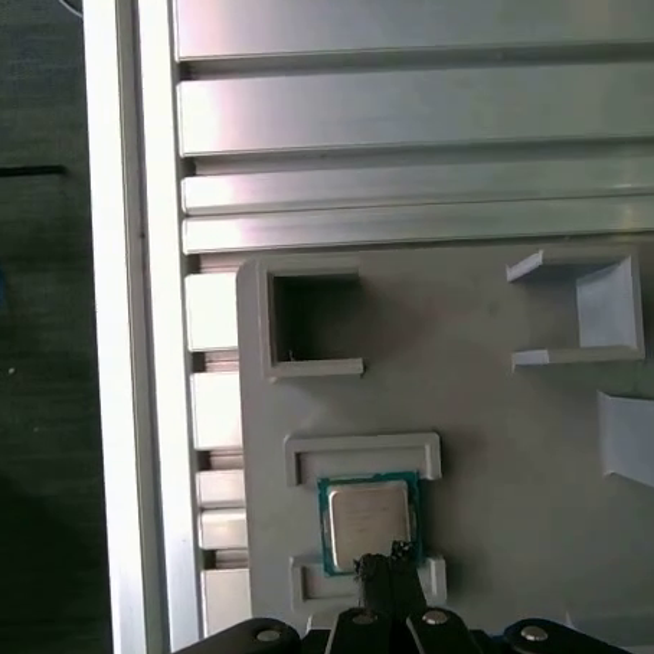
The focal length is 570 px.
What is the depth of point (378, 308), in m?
0.226
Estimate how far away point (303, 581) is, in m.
0.213
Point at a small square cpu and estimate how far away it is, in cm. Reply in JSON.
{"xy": [369, 512], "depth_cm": 21.0}
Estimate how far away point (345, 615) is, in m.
0.111
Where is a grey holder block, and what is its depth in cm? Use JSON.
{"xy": [595, 277], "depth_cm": 20.9}
